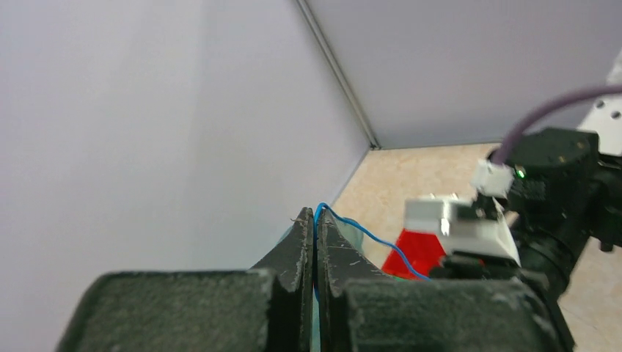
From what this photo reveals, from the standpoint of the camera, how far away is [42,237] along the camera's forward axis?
52.8 centimetres

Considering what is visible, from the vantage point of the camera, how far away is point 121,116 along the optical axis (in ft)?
2.003

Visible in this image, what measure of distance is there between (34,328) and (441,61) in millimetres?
948

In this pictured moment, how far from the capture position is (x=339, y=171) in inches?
42.03

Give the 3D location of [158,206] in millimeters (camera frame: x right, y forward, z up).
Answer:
(-330, 658, -64)

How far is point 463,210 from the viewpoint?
0.217 metres

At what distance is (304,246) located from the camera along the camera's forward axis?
95 millimetres

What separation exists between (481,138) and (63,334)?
1002 mm

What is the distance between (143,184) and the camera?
0.639 meters

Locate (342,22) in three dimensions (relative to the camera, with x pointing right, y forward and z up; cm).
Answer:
(7.8, 91.9, 44.8)

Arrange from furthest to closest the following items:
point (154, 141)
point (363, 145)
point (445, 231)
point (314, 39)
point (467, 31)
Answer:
1. point (363, 145)
2. point (314, 39)
3. point (467, 31)
4. point (154, 141)
5. point (445, 231)

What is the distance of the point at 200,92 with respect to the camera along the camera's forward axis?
72.5cm

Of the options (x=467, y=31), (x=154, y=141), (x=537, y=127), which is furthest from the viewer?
(x=537, y=127)

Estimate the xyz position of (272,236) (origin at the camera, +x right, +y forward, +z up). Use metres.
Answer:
(-0.014, 0.105, -0.020)

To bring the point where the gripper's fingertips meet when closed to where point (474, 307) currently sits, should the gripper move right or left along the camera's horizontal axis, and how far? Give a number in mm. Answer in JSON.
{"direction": "right", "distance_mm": 16}

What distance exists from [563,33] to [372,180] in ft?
1.891

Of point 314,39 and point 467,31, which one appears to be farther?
point 314,39

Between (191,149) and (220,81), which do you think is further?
(220,81)

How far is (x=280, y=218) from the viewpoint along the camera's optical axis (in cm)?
88.9

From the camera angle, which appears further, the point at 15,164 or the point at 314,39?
the point at 314,39

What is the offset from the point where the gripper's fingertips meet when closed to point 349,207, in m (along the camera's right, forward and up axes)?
(0.100, 0.807, -0.075)

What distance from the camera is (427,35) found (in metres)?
0.817

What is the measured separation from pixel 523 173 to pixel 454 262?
0.282ft

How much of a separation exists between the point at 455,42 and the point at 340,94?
393 mm

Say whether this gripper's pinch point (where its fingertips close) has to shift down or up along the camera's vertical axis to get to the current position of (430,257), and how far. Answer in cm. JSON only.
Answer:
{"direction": "down", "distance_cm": 15.4}

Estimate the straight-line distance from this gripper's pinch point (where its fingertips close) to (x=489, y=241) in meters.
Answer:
0.143

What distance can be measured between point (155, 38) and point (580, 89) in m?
0.946
